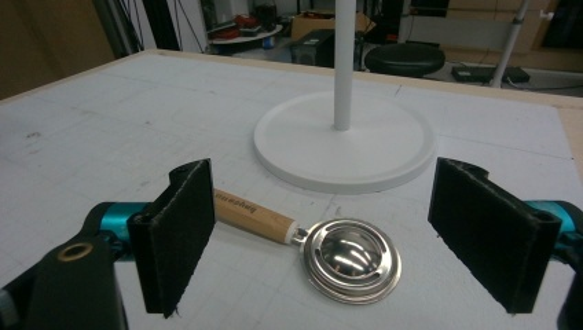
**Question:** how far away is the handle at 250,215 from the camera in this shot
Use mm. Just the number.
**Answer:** 235

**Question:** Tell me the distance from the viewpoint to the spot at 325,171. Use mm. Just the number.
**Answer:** 284

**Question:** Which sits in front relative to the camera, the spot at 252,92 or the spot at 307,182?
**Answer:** spot at 307,182

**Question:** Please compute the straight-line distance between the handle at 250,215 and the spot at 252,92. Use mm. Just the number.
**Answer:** 289

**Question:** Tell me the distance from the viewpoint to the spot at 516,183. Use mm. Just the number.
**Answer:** 274

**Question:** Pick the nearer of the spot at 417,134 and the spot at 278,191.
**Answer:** spot at 278,191

